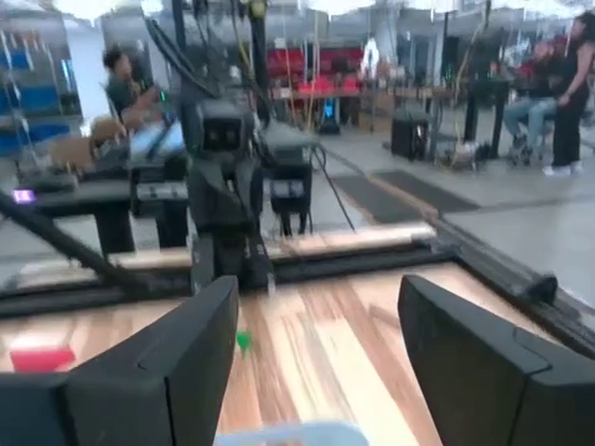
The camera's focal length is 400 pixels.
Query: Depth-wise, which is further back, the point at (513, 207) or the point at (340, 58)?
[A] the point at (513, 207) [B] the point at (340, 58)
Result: B
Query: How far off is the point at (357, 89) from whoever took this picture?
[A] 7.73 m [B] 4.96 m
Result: B
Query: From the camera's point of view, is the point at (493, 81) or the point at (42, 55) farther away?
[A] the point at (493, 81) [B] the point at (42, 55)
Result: A
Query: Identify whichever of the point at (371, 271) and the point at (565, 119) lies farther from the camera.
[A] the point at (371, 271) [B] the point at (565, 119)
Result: B
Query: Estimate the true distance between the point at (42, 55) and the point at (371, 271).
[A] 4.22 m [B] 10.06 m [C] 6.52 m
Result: A
